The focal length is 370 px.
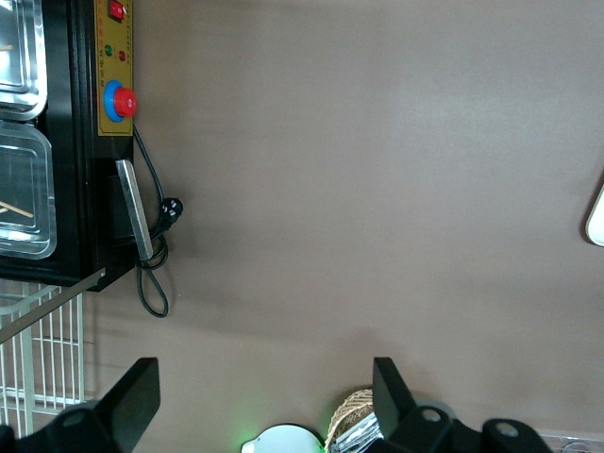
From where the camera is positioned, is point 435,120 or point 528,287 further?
point 528,287

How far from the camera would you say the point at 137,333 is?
2.232ft

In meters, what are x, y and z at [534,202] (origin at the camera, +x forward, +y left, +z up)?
(0.580, -0.367, 0.046)

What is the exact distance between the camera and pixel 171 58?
55.7cm

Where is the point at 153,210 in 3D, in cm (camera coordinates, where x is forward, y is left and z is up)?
(61.4, 25.5, 3.5)

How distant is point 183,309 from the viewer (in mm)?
662

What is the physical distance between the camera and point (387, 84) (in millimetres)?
549

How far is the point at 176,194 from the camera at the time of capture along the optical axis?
60.9cm

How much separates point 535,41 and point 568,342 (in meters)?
0.497

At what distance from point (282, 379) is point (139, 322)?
0.942 ft

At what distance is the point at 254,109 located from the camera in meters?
0.567

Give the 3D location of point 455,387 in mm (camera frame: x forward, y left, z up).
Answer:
(668, -276, -286)

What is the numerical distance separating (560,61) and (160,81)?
23.45 inches

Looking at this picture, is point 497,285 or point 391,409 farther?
point 497,285

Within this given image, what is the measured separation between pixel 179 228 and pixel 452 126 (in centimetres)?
47.2

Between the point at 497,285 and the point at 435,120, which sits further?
the point at 497,285

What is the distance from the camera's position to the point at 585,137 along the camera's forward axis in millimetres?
552

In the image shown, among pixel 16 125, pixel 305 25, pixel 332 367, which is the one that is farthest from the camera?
pixel 332 367

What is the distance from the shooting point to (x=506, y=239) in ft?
1.953

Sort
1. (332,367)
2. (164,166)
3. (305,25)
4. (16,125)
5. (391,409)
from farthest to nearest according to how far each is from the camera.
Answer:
(332,367) > (164,166) > (305,25) > (16,125) > (391,409)

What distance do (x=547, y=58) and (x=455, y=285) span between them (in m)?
0.368

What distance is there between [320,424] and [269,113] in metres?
0.576

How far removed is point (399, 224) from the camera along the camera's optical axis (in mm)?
598
